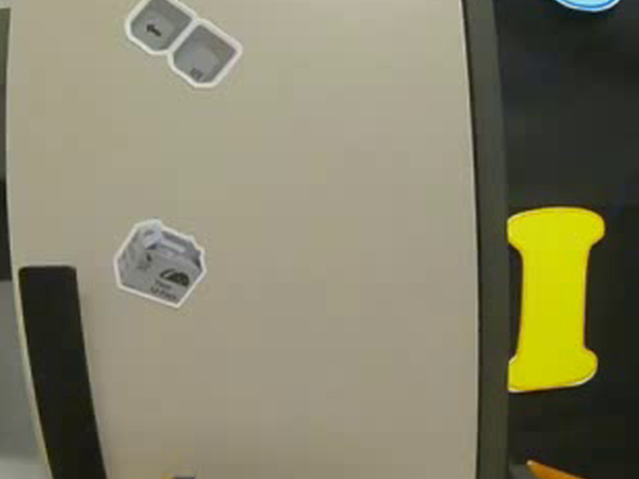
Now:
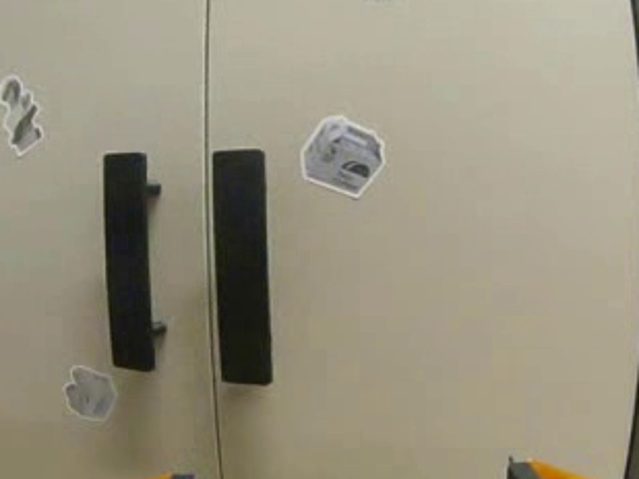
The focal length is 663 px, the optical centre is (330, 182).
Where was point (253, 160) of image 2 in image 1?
[63, 275]
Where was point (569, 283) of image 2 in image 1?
[400, 383]
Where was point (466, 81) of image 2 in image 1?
[289, 179]
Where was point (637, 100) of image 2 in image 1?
[472, 197]
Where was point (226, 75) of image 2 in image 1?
[31, 171]
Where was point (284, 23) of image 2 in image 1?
[96, 110]
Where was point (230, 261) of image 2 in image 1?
[51, 372]
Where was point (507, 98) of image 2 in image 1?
[333, 196]
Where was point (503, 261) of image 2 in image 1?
[331, 363]
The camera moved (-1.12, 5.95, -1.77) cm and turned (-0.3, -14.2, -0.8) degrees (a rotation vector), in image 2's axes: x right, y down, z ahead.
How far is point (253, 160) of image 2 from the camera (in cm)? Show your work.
In image 1: (63, 275)
Lens distortion: too large to triangulate
Estimated depth ≈ 34.9 cm
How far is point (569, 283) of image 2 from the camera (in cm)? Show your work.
In image 1: (400, 383)
Lens distortion: too large to triangulate
Estimated depth ≈ 33.8 cm
